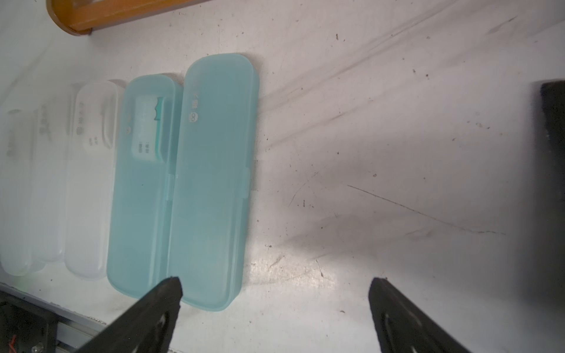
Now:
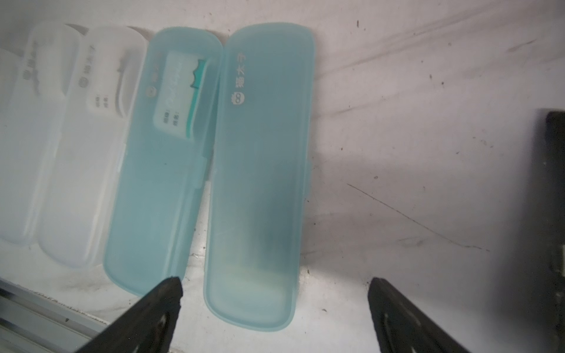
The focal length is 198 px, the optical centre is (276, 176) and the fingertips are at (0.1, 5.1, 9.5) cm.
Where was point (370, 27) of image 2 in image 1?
[349, 37]
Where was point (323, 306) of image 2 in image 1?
[341, 307]
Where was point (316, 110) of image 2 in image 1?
[308, 121]
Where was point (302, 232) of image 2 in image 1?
[310, 237]
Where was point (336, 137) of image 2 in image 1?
[331, 143]
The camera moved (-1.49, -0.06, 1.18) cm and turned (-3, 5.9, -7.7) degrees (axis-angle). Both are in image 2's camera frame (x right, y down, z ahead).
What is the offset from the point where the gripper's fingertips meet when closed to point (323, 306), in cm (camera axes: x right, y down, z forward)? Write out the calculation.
Same point in image 1: (341, 307)
Lens distortion: small
With the camera's turn undone = (341, 307) rotated by (3, -5.9, 7.7) degrees = (301, 296)
Disparity in x = 301 - 323 = -22 px
Pixels from centre = 301 - 276 = 25 px
Depth = (focal length * move right - pixels from centre * move ahead) / disparity = (198 * (-1.49) - 25 * 1.18) / (-22) = (-295.02 - 29.5) / (-22) = -324.52 / (-22) = 14.8 cm
Right of the camera ≈ 3.5 cm
Down from the camera ≈ 9.1 cm
Offset = (right, down, depth) - fingertips = (3.5, 9.1, 14.8) - (0.1, 5.1, 9.5) = (3.4, 4.0, 5.3) cm
Would the fingertips close on that exact spot? no
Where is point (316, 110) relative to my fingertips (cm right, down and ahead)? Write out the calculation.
Same point in image 1: (308, 121)
Lens distortion: small
With the camera's turn undone = (308, 121) rotated by (3, -5.9, 7.7) degrees = (295, 114)
Disparity in x = 295 - 316 = -21 px
Pixels from centre = 295 - 276 = 19 px
Depth = (focal length * move right - pixels from centre * move ahead) / disparity = (198 * (-1.49) - 19 * 1.18) / (-21) = (-295.02 - 22.42) / (-21) = -317.44 / (-21) = 15.1 cm
Right of the camera ≈ 3.0 cm
Down from the camera ≈ -4.7 cm
Offset = (right, down, depth) - fingertips = (3.0, -4.7, 15.1) - (0.1, 5.1, 9.5) = (2.9, -9.8, 5.6) cm
Would the fingertips close on that exact spot? no
